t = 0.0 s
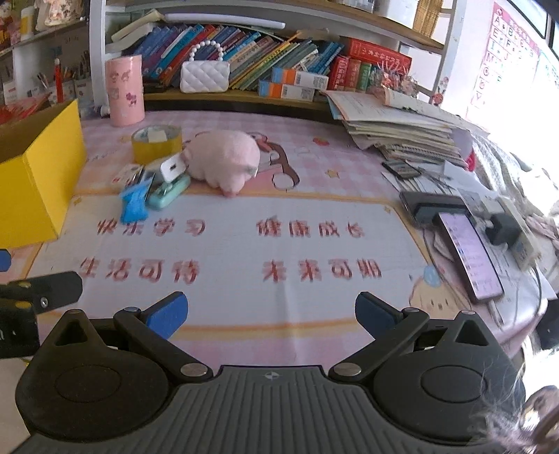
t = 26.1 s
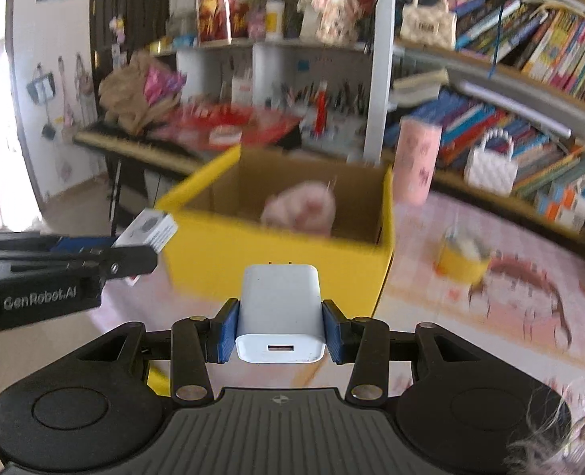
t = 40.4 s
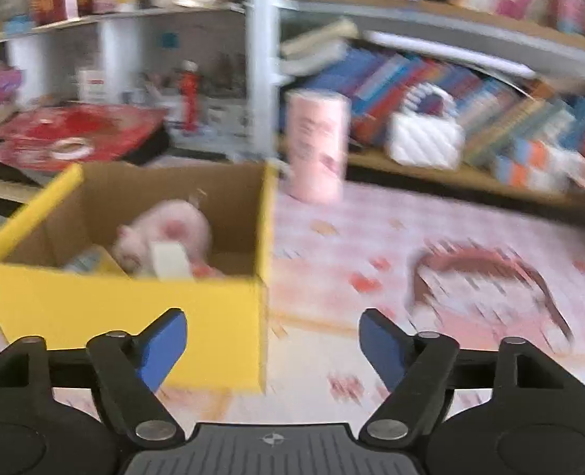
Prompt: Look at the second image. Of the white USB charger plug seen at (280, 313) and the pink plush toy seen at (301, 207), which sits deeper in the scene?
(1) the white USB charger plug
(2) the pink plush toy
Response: (2)

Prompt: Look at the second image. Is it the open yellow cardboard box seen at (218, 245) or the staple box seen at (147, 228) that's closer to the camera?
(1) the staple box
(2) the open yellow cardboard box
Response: (1)

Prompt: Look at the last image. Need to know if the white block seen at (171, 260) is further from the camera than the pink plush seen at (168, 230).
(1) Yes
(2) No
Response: (2)

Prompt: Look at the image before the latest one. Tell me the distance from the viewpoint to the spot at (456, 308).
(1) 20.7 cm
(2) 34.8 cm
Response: (2)

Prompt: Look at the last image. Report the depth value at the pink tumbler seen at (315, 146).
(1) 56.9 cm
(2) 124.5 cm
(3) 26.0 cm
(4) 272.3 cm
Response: (1)

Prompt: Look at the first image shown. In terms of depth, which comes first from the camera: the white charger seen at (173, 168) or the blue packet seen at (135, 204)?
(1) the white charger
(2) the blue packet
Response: (2)

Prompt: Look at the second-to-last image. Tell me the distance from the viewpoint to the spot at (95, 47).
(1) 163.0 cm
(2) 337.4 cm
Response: (1)

